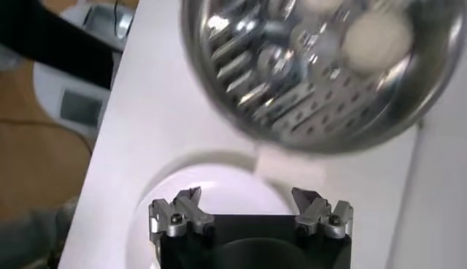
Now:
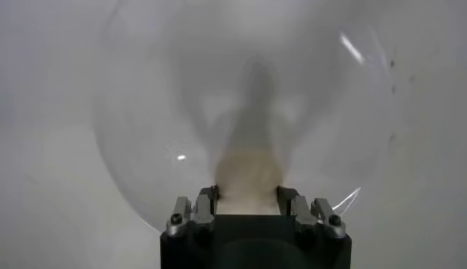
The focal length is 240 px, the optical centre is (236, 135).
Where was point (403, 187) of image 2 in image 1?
out of view
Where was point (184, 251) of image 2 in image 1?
on the gripper
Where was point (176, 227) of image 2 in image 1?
on the gripper
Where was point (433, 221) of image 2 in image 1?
out of view
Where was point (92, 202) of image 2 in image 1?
out of view
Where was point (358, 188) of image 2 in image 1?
out of view
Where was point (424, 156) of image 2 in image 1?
out of view
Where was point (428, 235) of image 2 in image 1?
out of view
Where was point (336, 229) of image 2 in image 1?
on the gripper
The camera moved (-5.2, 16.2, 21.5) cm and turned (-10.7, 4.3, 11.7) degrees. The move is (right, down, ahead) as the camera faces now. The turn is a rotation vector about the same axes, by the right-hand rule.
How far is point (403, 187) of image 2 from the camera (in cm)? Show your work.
Same point in image 1: out of view, so can't triangulate
Depth: about 28.8 cm
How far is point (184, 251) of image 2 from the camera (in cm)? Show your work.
Same point in image 1: it moves with the camera, so can't triangulate
Depth: about 13.0 cm
